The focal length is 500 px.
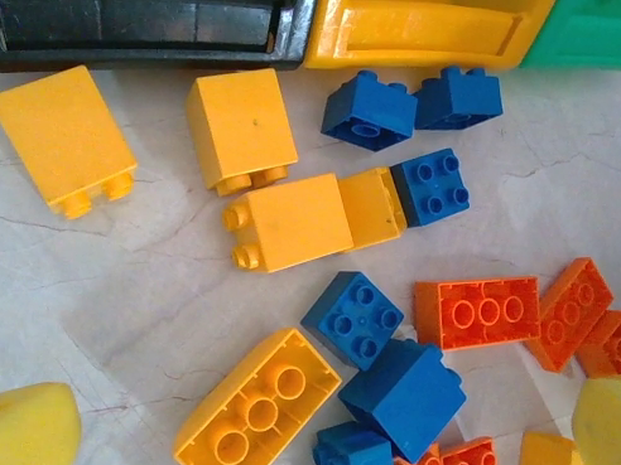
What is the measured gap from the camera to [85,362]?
189mm

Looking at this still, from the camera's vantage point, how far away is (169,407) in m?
0.200

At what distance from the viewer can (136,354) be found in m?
0.196

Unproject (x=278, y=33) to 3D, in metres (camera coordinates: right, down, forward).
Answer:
(-0.012, -0.076, 0.188)

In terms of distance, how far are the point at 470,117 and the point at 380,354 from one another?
130mm

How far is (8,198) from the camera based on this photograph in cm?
18.3

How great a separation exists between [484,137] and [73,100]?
8.21 inches

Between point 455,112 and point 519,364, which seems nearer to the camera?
point 455,112

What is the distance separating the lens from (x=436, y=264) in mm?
256

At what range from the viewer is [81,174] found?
164 mm

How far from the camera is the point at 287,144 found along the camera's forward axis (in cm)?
19.4

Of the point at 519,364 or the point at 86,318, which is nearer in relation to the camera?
the point at 86,318

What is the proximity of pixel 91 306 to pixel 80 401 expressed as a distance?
1.38 inches

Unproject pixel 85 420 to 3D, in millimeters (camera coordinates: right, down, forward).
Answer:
(-84, 70, 187)

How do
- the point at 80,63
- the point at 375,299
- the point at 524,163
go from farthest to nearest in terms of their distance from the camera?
1. the point at 524,163
2. the point at 375,299
3. the point at 80,63

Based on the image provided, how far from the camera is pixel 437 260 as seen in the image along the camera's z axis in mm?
256

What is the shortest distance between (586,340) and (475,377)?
7.6 cm
